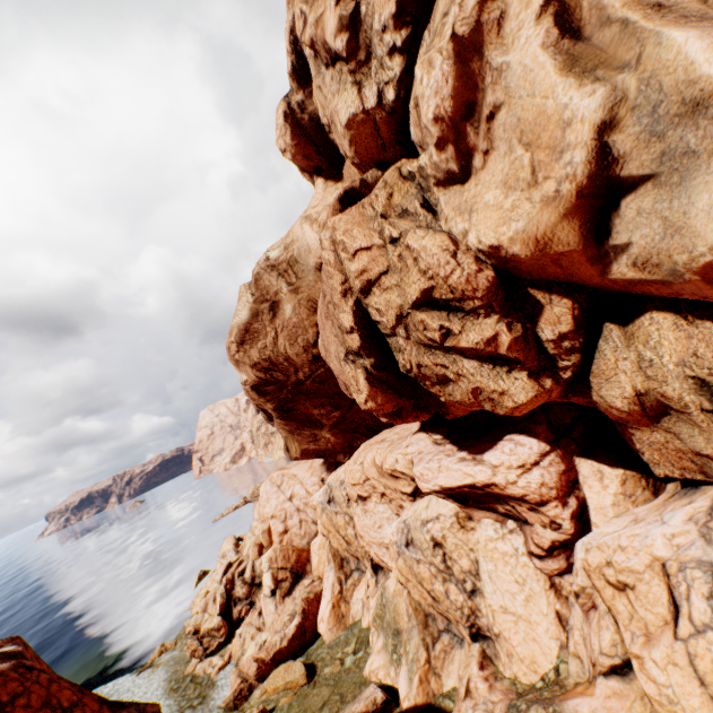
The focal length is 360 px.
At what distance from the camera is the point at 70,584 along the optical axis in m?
74.0

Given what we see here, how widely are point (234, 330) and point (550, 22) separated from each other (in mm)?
21205

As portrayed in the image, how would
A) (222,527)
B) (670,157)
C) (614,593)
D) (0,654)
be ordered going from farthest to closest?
(222,527) → (0,654) → (614,593) → (670,157)

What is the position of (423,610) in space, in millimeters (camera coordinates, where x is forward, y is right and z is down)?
(18520, 3392, 13012)

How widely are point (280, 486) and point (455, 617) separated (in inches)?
913

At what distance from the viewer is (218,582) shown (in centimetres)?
3409

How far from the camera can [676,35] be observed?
490 centimetres

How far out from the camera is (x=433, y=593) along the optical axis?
17.1 metres

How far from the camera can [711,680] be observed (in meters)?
6.13

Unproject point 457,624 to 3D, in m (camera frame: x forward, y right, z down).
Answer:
(16.47, 4.56, 12.18)

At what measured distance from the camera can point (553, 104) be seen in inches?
253

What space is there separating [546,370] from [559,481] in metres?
5.50

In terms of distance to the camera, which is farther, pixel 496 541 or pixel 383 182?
pixel 496 541

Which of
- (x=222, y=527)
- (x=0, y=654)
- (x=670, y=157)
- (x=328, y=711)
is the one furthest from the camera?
(x=222, y=527)

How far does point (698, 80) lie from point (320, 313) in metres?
14.7

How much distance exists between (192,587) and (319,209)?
50212 mm

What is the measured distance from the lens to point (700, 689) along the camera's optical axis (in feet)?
20.5

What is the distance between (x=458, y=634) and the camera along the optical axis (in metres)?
17.3

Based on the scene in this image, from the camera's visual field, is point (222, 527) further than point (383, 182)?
Yes

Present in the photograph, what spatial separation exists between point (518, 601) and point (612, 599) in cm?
775

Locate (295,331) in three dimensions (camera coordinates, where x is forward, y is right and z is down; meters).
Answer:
(22.03, -3.75, -1.52)

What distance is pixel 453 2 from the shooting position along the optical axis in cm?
746

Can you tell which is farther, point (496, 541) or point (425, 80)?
point (496, 541)
